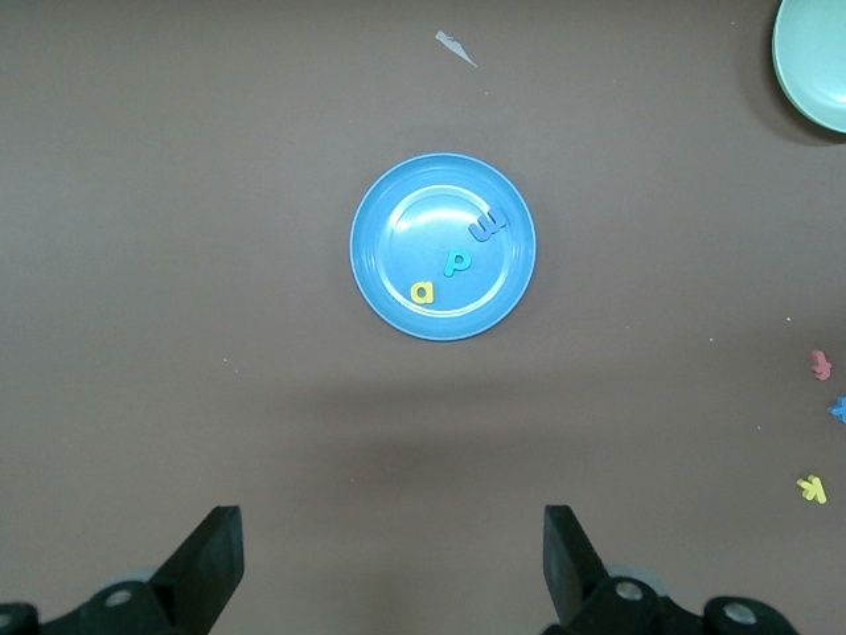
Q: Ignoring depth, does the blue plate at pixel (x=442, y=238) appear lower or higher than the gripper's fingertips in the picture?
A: higher
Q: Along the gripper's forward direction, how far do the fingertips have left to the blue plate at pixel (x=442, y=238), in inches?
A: about 16.1 in
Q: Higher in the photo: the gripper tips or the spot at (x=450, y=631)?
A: the gripper tips
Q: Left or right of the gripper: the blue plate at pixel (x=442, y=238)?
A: right
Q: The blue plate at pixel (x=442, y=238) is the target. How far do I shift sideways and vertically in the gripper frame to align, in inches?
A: 1.0 in right, then 4.7 in up
